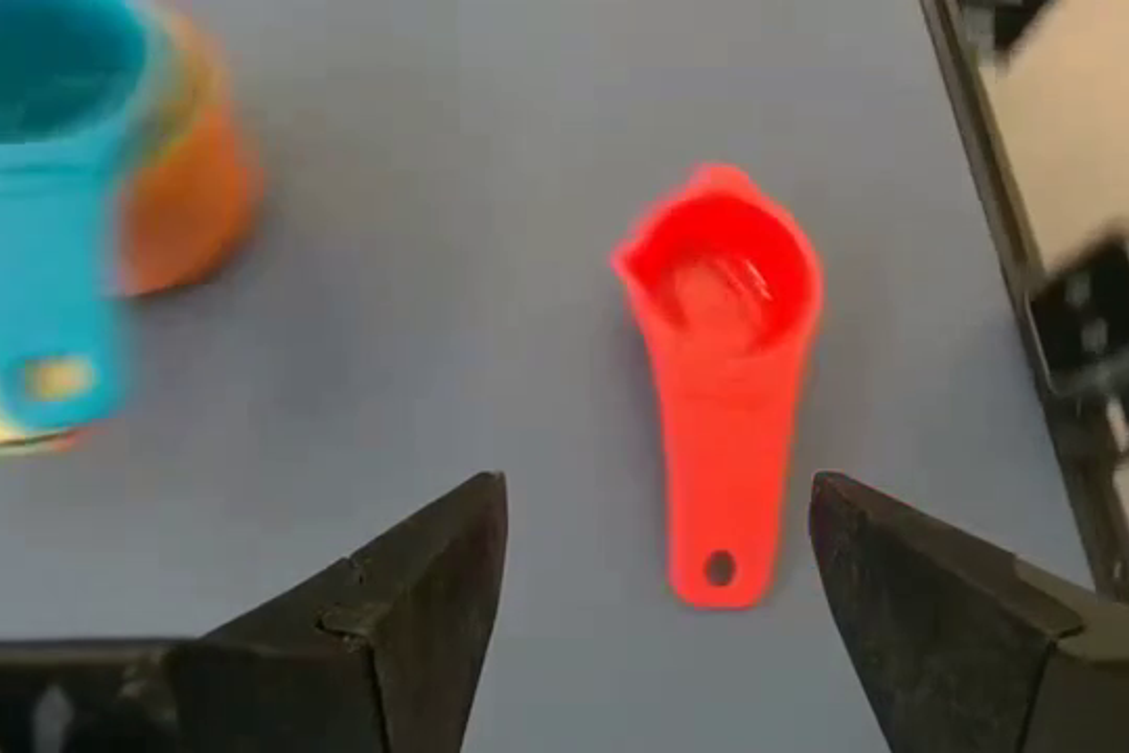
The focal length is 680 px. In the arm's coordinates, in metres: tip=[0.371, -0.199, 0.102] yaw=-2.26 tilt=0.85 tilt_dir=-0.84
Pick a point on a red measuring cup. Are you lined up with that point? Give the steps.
Red measuring cup: at (716, 358)
Where the gripper would land if lowered vertically: (574, 616)
Error right in the picture ≈ 0.037 m
Error up in the picture ≈ 0.071 m
Picture right, in the arm's axes = (cos(yaw), sin(yaw)) = (cos(-2.26), sin(-2.26)) = (-0.636, -0.772)
Picture up, in the arm's axes = (-sin(yaw), cos(yaw)) = (0.772, -0.636)
Move = error right · picture right + error up · picture up = 0.037 · (-0.636, -0.772) + 0.071 · (0.772, -0.636) = (0.031, -0.074) m
New position = tip + move = (0.371, -0.199) + (0.031, -0.074) = (0.402, -0.273) m
Distance to move = √(0.031² + (-0.074)²) = 0.080 m
Lined up (within 0.02 m)? 0.080 ≥ 0.02, so no
